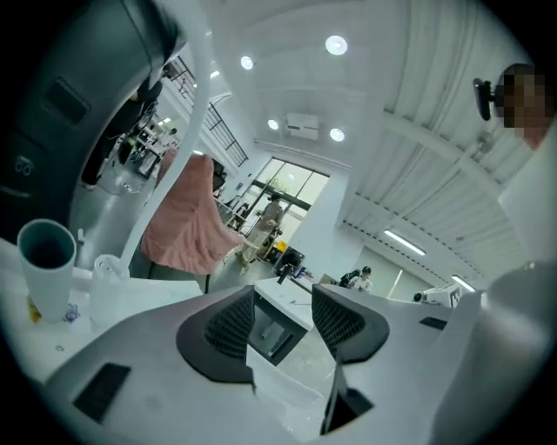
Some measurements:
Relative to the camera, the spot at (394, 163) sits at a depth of 1.46 meters.
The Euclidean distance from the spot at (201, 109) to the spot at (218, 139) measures 6.44 meters.
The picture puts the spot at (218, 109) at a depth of 4.06 meters.
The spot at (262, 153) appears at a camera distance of 6.58 meters.
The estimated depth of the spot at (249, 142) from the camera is 6.21 meters.
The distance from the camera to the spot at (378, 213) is 2.56 meters.
